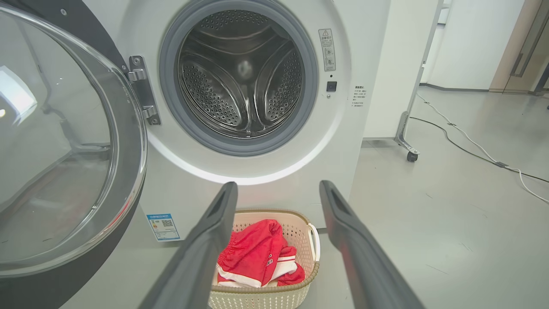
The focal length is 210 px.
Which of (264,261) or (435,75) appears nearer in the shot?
(264,261)

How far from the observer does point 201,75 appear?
536mm

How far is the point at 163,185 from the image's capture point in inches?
21.14

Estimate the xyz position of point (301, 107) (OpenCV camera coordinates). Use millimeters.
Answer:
(60, -133, 487)

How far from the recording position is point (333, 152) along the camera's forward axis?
546 mm

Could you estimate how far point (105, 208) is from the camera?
0.30 m

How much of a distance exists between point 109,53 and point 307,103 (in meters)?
0.38

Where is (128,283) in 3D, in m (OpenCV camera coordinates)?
(-0.342, 0.275, 0.474)

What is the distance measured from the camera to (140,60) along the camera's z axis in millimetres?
400

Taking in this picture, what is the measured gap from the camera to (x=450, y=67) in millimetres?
2478

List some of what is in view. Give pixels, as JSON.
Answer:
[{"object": "grey rubber ring", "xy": [171, 99]}, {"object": "perforated steel drum", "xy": [239, 82]}]

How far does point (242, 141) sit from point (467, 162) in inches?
53.15

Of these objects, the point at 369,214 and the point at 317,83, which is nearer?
the point at 317,83

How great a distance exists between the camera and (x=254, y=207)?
0.61 meters

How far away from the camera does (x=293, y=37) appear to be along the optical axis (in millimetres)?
414

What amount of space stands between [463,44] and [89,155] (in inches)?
138.17

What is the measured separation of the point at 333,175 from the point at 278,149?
173 millimetres

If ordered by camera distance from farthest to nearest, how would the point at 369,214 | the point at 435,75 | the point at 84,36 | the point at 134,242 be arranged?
the point at 435,75 > the point at 369,214 > the point at 134,242 > the point at 84,36
